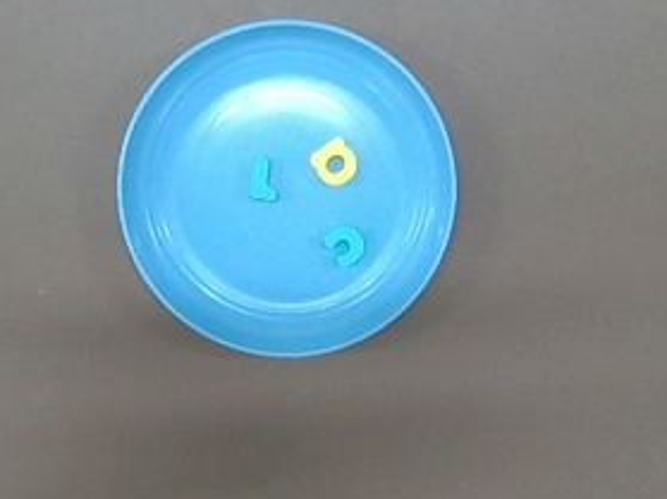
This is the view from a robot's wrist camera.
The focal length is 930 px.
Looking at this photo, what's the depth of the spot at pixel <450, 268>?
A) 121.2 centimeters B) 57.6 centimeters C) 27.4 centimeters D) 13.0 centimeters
B) 57.6 centimeters
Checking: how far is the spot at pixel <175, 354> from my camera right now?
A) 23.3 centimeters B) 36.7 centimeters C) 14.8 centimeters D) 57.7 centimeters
D) 57.7 centimeters
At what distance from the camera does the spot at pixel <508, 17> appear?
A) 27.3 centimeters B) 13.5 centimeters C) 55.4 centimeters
C) 55.4 centimeters
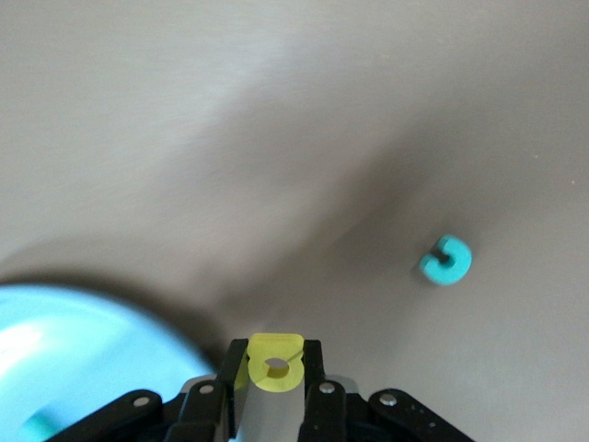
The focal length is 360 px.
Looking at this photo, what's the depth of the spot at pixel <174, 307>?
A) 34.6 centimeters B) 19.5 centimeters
B) 19.5 centimeters
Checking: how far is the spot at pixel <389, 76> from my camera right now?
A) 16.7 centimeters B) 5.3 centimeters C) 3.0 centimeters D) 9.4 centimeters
A) 16.7 centimeters
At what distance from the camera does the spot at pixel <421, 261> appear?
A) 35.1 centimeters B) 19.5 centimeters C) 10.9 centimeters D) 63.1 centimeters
B) 19.5 centimeters
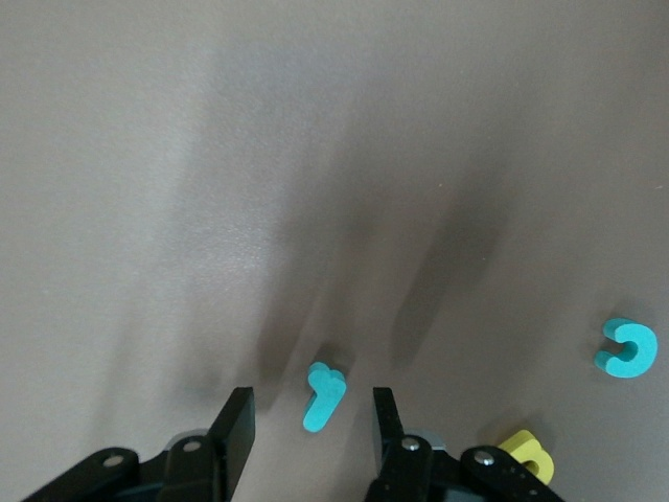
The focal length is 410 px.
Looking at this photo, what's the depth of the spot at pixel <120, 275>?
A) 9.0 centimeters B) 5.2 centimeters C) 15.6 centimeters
C) 15.6 centimeters
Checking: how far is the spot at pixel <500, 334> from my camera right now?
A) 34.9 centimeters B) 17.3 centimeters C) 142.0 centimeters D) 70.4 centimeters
B) 17.3 centimeters
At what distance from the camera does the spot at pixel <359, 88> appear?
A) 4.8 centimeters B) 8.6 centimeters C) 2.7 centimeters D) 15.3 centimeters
D) 15.3 centimeters
